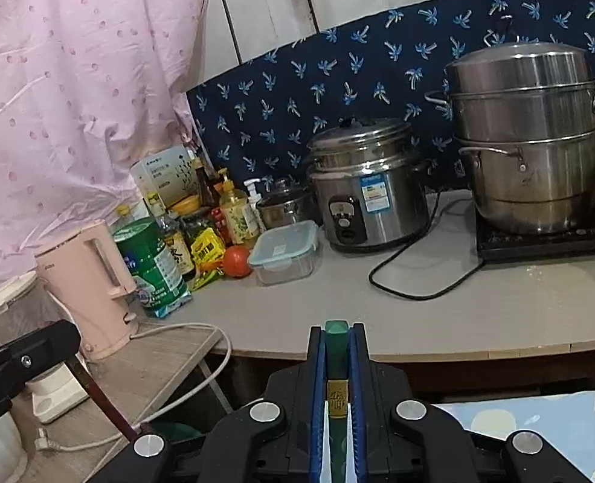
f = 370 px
distance the surface at <157, 278> to the surface at <458, 48>: 889mm
closer: the surface at <380, 346> or the surface at <567, 468>: the surface at <567, 468>
Distance (the surface at <380, 346>, the surface at <267, 148>): 799mm
the surface at <353, 242> observed depth: 782mm
the surface at <267, 148>-the surface at <157, 278> closer to camera: the surface at <157, 278>
the surface at <493, 388> depth (from camera): 476mm
the surface at <458, 48> camera depth: 764mm
